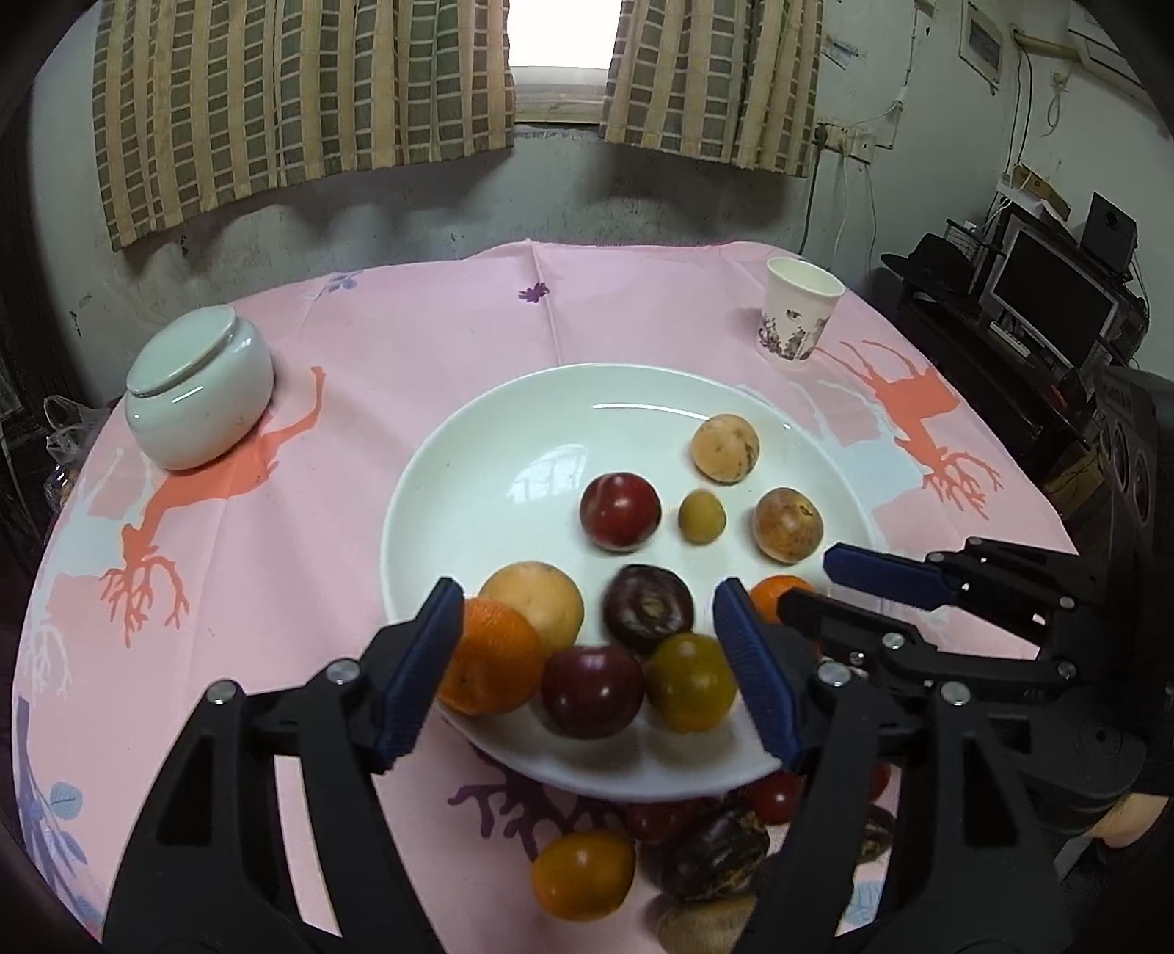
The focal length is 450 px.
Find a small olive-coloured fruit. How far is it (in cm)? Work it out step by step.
Position in the image: (703, 518)
Edges: (689, 494), (713, 542)
Apparent size = sqrt((713 - 689)^2 + (542 - 494)^2) = 54 px
Actual size: about 2.8 cm
Depth = focal length * actual size / apparent size = 450 * 2.8 / 54 = 23.3 cm
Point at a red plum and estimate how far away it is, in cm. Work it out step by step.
Position in the image: (621, 511)
Edges: (579, 512), (662, 512)
Apparent size = 662 - 579 = 83 px
Actual size: about 4.0 cm
Depth = focal length * actual size / apparent size = 450 * 4.0 / 83 = 21.7 cm
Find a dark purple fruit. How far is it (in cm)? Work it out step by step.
Position in the image: (650, 607)
Edges: (606, 629), (683, 583)
Apparent size = sqrt((683 - 606)^2 + (629 - 583)^2) = 90 px
Actual size: about 4.0 cm
Depth = focal length * actual size / apparent size = 450 * 4.0 / 90 = 20.0 cm
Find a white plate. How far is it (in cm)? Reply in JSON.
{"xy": [470, 441], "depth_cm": 25.5}
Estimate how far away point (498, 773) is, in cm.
15.3
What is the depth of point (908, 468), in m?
0.29
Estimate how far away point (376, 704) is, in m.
0.07
